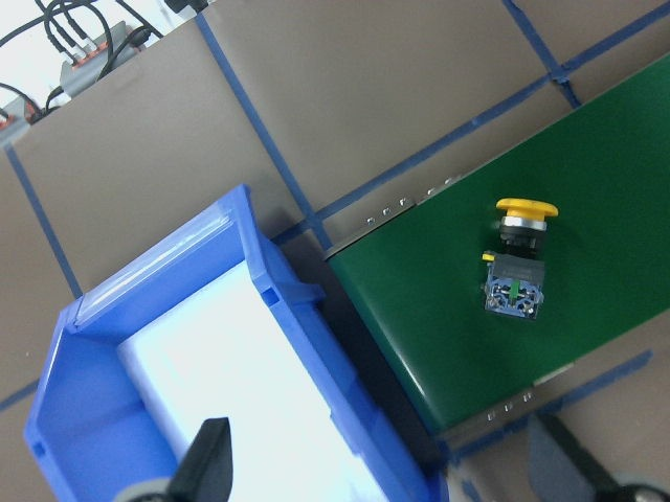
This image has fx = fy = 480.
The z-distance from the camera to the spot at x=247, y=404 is forty centimetres.
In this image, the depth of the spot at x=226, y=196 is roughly forty centimetres.
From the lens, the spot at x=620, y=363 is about thirty-nine centimetres away.
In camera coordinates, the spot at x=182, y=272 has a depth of forty centimetres.
